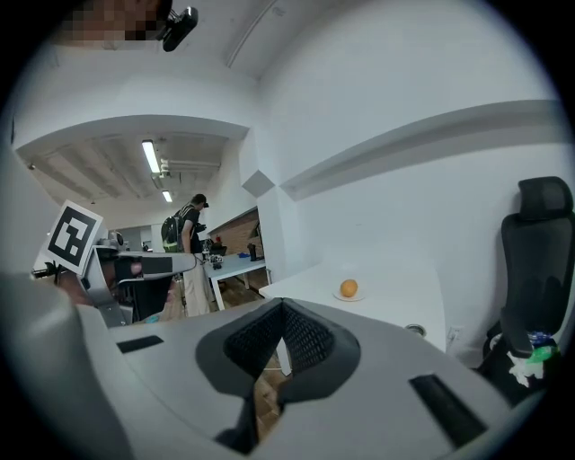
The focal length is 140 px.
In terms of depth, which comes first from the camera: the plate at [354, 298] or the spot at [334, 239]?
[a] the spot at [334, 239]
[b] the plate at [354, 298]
[b]
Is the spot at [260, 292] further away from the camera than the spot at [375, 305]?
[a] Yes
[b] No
[a]
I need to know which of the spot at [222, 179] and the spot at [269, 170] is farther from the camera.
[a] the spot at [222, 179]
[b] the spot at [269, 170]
[a]
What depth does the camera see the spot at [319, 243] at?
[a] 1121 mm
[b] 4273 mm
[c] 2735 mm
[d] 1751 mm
[a]
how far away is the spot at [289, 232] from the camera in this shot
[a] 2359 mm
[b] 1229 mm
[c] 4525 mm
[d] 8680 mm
[b]
